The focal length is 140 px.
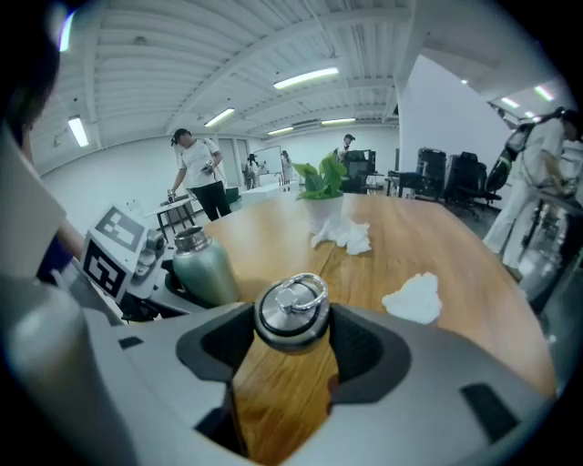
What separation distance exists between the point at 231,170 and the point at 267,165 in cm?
148.6

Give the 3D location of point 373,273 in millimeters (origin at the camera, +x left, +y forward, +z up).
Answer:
(-139, 212, -67)

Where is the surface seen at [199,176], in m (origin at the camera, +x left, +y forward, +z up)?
(1.235, 1.566, 0.785)

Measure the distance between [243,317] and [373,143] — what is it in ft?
19.832

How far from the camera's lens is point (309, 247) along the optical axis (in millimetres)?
310

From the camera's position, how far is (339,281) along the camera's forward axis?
209 mm

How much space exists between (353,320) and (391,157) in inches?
236.58

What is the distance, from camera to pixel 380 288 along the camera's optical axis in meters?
0.182

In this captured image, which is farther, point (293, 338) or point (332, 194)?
point (332, 194)

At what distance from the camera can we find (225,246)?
0.354 m

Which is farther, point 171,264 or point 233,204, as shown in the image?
point 233,204

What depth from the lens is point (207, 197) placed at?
1.741 metres

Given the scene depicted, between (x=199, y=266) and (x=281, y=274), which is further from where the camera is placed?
(x=281, y=274)

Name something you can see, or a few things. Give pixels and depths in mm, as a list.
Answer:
- round metal lid (291, 317): 87 mm

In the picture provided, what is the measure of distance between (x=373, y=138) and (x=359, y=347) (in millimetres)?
6072

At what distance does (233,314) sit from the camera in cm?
7.9

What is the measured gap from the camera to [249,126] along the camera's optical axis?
4194mm

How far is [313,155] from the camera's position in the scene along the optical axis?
4981 millimetres
